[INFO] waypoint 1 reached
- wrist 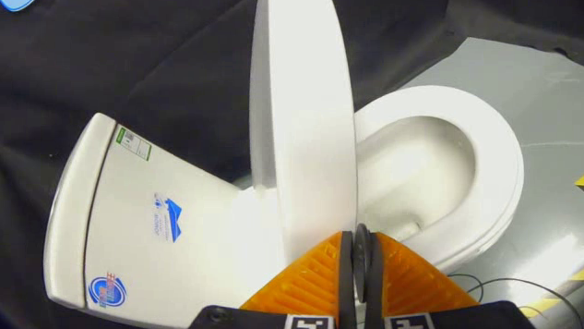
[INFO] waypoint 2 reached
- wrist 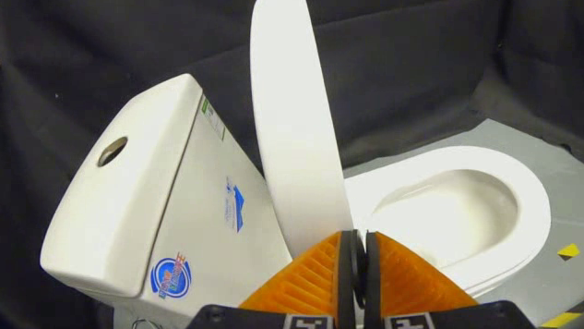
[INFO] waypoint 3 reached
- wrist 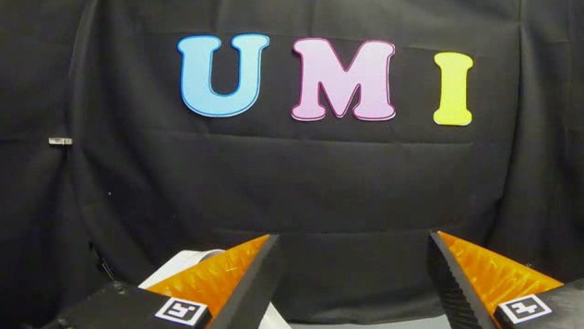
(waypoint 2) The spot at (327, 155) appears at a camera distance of 0.13 meters.
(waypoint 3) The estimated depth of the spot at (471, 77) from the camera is 0.93 meters.
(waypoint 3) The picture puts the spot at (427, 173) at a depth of 1.00 meters.
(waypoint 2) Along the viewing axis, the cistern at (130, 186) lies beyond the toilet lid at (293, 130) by 0.09 meters.
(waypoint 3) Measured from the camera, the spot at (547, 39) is 0.74 meters away.
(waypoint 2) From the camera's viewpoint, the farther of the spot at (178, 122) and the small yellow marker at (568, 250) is the small yellow marker at (568, 250).
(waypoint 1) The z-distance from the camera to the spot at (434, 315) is 0.07 meters.
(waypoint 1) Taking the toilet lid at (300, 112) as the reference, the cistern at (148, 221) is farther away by 0.24 meters.
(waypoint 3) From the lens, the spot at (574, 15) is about 0.57 meters away.
